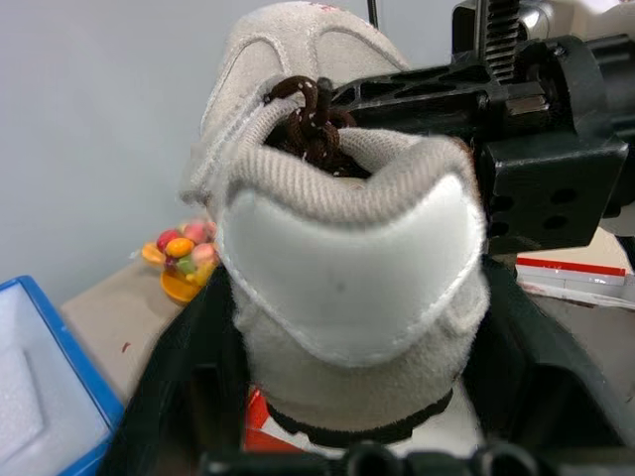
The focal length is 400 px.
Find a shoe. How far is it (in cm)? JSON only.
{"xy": [360, 288], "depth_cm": 5.8}
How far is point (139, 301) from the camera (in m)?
0.51
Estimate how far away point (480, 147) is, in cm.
8.7
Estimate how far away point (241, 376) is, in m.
0.07
